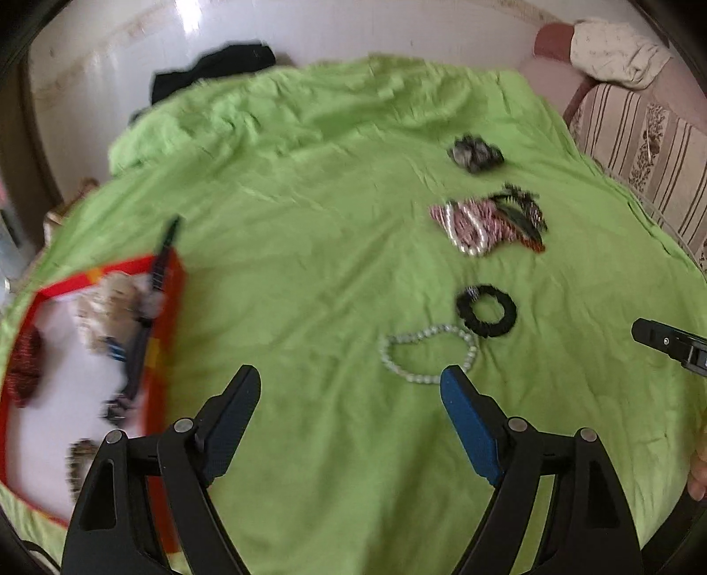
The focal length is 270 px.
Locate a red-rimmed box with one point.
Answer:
[66, 376]

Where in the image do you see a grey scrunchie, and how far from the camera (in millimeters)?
[475, 153], 379 millimeters

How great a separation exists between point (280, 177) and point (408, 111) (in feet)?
0.963

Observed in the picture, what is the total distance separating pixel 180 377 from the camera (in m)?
0.166

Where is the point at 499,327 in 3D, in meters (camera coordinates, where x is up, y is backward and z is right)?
(-0.024, -0.188, 0.115)

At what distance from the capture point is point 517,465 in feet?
0.167

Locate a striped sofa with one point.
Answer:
[641,146]

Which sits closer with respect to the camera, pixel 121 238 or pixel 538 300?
pixel 538 300

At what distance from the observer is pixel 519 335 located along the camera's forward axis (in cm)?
18.6

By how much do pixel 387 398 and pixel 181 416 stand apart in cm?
14.0

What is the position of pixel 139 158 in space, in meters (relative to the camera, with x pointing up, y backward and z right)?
(0.309, -0.410, -0.473)

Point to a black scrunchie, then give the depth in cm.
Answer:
(486, 312), 20.4 cm

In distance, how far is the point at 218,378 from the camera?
6.62 inches

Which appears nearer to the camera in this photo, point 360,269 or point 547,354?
point 547,354

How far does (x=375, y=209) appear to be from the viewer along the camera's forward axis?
0.301 metres

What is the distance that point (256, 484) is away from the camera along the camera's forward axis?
0.120 m

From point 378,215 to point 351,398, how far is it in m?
0.206

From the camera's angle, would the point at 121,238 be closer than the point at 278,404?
No

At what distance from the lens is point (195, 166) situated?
384 mm

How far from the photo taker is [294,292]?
0.220 meters

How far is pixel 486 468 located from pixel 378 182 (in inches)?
14.07

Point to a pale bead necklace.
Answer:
[427, 354]
